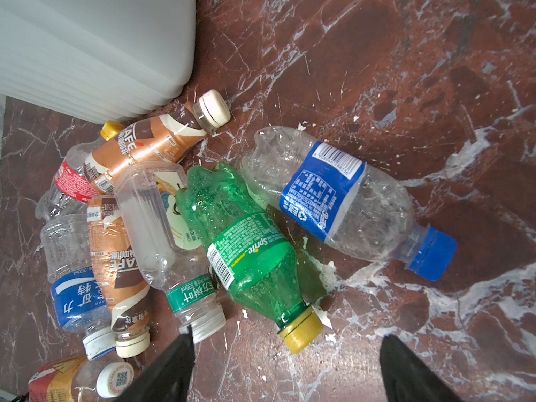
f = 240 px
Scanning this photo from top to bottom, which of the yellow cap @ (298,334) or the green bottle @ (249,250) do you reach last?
the yellow cap
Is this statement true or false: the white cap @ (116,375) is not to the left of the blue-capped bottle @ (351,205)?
false
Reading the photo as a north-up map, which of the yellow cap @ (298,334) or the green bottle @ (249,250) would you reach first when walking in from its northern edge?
the green bottle
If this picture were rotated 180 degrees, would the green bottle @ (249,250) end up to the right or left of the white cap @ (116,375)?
left
